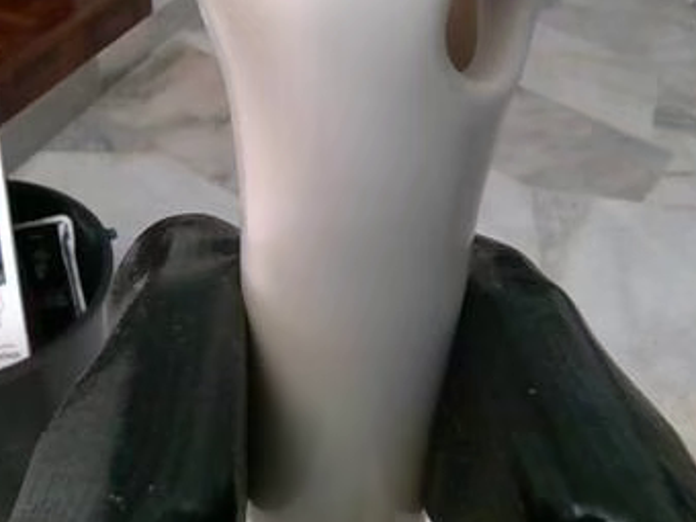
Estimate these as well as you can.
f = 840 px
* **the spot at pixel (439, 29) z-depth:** 60 mm
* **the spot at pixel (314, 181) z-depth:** 64 mm
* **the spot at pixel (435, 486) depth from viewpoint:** 83 mm
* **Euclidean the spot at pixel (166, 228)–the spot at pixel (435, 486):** 36 mm
